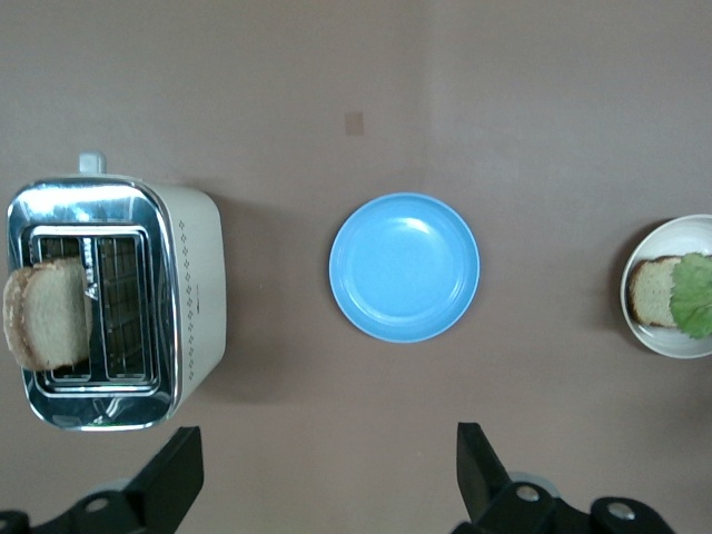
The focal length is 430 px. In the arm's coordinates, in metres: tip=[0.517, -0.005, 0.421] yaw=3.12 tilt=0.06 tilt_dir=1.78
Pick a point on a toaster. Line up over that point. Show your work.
Toaster: at (147, 241)
Where the gripper would land: (347, 273)
Offset right in the picture ≈ -0.183 m
Offset up in the picture ≈ 0.059 m
Picture right, in the arm's axes = (cos(yaw), sin(yaw)) = (cos(3.12), sin(3.12)) = (-1.000, 0.022)
Picture up, in the arm's axes = (-sin(yaw), cos(yaw)) = (-0.022, -1.000)
Move = offset right × picture right + offset up × picture up = -0.183 × (-1.000, 0.022) + 0.059 × (-0.022, -1.000) = (0.182, -0.063) m
Goal = tip + move = (0.517, -0.005) + (0.182, -0.063) = (0.699, -0.068) m
Distance to move = √(0.182² + (-0.063)²) = 0.193 m
Lined up to begin with (within 0.02 m)? 0.193 ≥ 0.02, so no
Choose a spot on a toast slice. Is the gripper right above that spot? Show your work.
Toast slice: at (46, 303)
Where the gripper would land: (347, 273)
Offset right in the picture ≈ -0.266 m
Offset up in the picture ≈ 0.008 m (measured in the arm's xy plane; from this camera angle, the point appears below the landing spot)
Picture right, in the arm's axes = (cos(yaw), sin(yaw)) = (cos(3.12), sin(3.12)) = (-1.000, 0.022)
Picture up, in the arm's axes = (-sin(yaw), cos(yaw)) = (-0.022, -1.000)
Move = offset right × picture right + offset up × picture up = -0.266 × (-1.000, 0.022) + 0.008 × (-0.022, -1.000) = (0.266, -0.014) m
Goal = tip + move = (0.517, -0.005) + (0.266, -0.014) = (0.783, -0.019) m
Distance to move = √(0.266² + (-0.014)²) = 0.266 m
Lined up (within 0.02 m)? 0.266 ≥ 0.02, so no
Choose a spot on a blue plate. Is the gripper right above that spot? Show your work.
Blue plate: at (404, 261)
Where the gripper would land: (347, 273)
Offset right in the picture ≈ 0.077 m
Offset up in the picture ≈ 0.013 m
Picture right, in the arm's axes = (cos(yaw), sin(yaw)) = (cos(3.12), sin(3.12)) = (-1.000, 0.022)
Picture up, in the arm's axes = (-sin(yaw), cos(yaw)) = (-0.022, -1.000)
Move = offset right × picture right + offset up × picture up = 0.077 × (-1.000, 0.022) + 0.013 × (-0.022, -1.000) = (-0.077, -0.011) m
Goal = tip + move = (0.517, -0.005) + (-0.077, -0.011) = (0.440, -0.016) m
Distance to move = √((-0.077)² + (-0.011)²) = 0.078 m
Lined up (within 0.02 m)? 0.078 ≥ 0.02, so no
